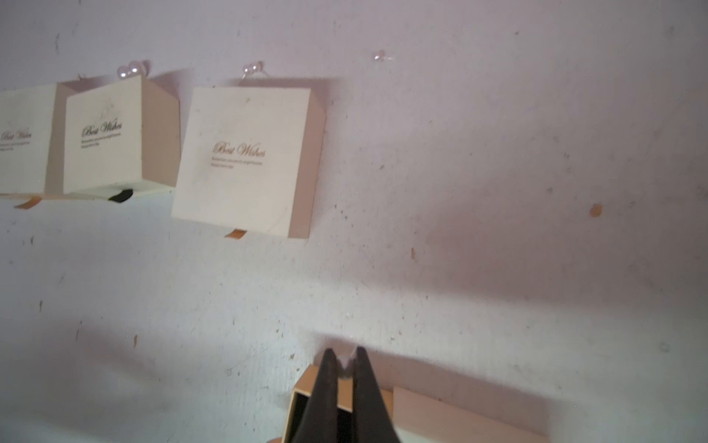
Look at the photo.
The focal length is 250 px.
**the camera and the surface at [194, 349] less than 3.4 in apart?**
no

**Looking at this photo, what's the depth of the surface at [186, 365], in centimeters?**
20.1

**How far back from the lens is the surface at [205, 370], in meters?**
0.197

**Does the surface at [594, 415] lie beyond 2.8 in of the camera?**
yes

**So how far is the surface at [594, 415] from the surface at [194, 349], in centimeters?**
27.2

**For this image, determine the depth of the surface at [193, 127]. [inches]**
7.1

